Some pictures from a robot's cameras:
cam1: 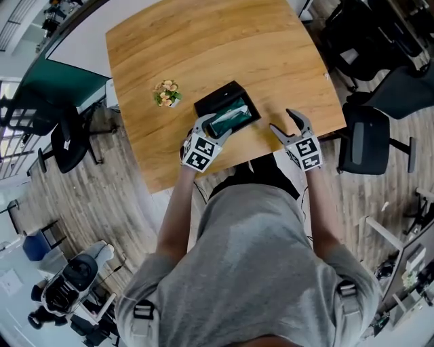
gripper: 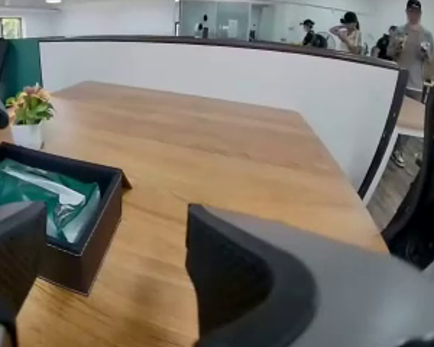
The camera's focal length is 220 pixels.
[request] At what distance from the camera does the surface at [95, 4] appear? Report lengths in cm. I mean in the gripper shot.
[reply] around 419.1 cm
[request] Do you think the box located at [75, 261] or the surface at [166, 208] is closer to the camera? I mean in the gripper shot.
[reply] the box located at [75, 261]
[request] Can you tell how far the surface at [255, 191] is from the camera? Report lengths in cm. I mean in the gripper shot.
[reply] around 45.2 cm
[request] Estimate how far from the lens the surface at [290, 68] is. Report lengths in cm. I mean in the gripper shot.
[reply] around 86.0 cm
